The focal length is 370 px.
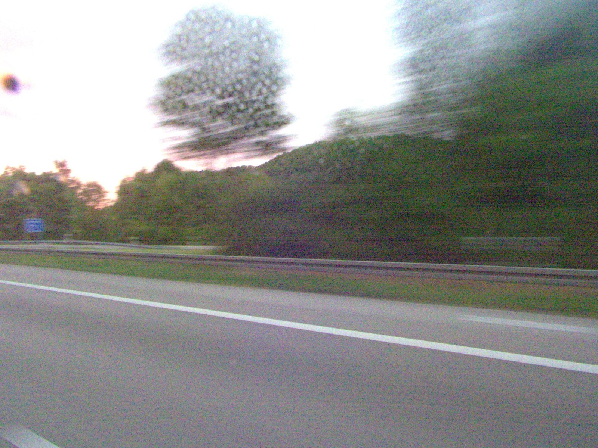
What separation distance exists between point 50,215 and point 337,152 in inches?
2227

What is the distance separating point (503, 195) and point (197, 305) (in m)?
9.59

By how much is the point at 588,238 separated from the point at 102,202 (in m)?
54.6

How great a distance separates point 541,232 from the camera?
1043cm

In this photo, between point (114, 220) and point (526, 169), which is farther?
point (114, 220)

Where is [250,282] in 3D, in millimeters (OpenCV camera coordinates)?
(-1441, 1656, 10705)

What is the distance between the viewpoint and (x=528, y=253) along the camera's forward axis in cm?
1067

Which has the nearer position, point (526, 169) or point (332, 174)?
point (526, 169)

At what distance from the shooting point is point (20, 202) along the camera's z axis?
172ft

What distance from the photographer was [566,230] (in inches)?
414

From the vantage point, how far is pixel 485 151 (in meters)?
11.8

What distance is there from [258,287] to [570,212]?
880 centimetres

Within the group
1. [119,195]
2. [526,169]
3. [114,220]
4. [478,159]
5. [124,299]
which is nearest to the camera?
[124,299]

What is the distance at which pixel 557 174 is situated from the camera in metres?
11.9

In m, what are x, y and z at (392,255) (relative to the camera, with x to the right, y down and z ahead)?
(3.19, 1.06, 12.67)

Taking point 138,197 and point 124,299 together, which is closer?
point 124,299

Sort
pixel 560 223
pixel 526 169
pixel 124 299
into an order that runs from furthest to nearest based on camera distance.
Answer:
pixel 526 169, pixel 560 223, pixel 124 299

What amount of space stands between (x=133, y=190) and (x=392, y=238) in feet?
155

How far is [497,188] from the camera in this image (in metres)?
11.4

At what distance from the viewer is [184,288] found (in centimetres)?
989

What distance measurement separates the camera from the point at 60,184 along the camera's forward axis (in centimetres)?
5681

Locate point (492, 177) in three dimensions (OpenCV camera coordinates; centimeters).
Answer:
(587, -134, 1140)

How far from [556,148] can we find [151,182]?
5160 cm
